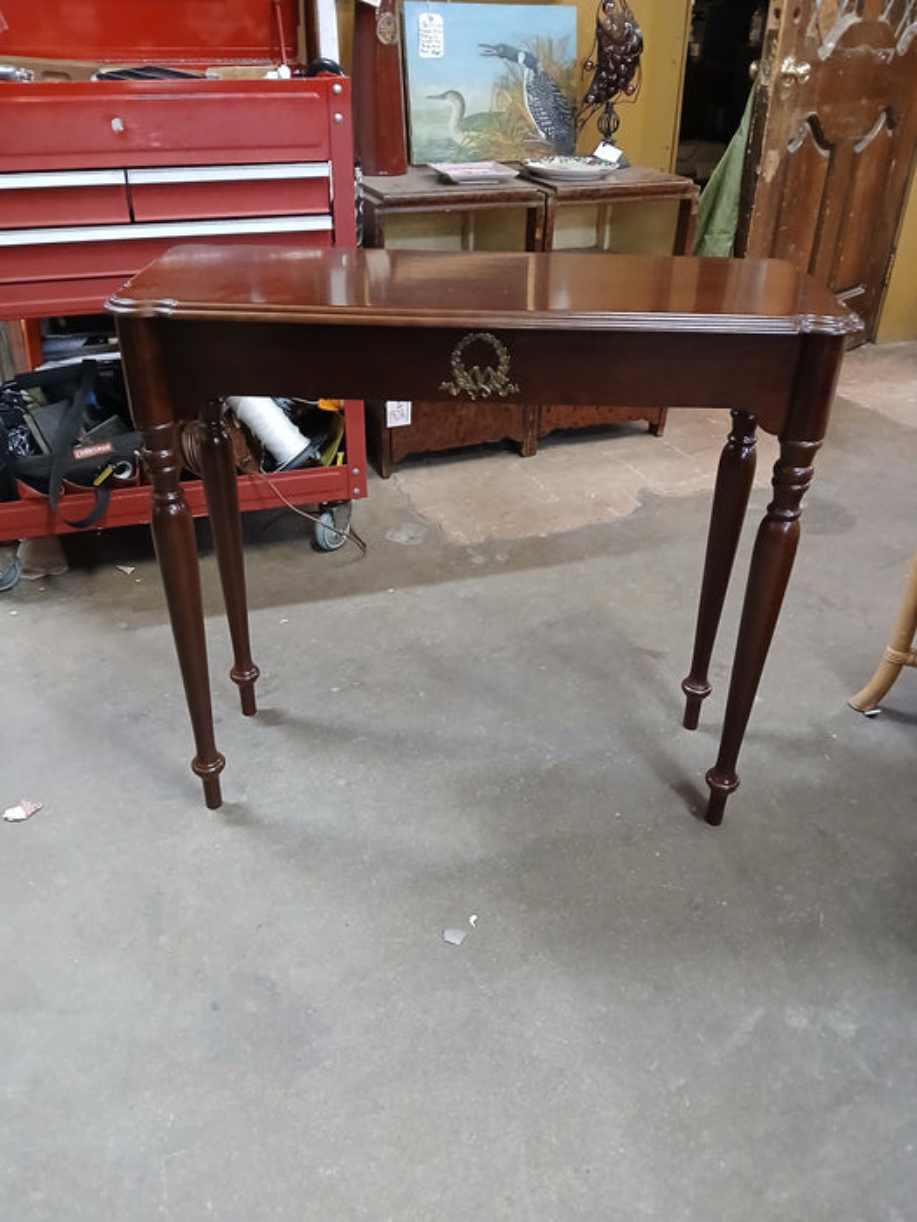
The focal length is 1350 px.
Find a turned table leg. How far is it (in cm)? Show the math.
Location: (173, 535)
Opposite edges: (138, 318), (215, 807)
Span in the image = √((215 − 138)² + (807 − 318)²) = 495 px
Physical span ≈ 60.9 cm
Depth = focal length × physical span / span in the image = 1350 × 60.9 / 495 = 166.1 cm
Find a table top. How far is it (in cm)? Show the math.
Location: (486, 292)
Opposite edges: (124, 287), (853, 313)
Span in the image = √((853 − 124)² + (313 − 287)²) = 729 px
Physical span ≈ 86.7 cm
Depth = focal length × physical span / span in the image = 1350 × 86.7 / 729 = 160.6 cm
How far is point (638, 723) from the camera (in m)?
2.106
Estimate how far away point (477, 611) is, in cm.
240.2
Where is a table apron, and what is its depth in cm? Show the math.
Location: (495, 367)
Opposite edges: (123, 320), (793, 372)
Span in the image = √((793 − 123)² + (372 − 320)²) = 672 px
Physical span ≈ 78.3 cm
Depth = focal length × physical span / span in the image = 1350 × 78.3 / 672 = 157.3 cm
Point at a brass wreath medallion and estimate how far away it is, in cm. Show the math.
Location: (477, 374)
Opposite edges: (449, 365), (517, 386)
Span in the image = √((517 − 449)² + (386 − 365)²) = 71 px
Physical span ≈ 8.3 cm
Depth = focal length × physical span / span in the image = 1350 × 8.3 / 71 = 157.8 cm
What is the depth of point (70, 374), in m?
2.420
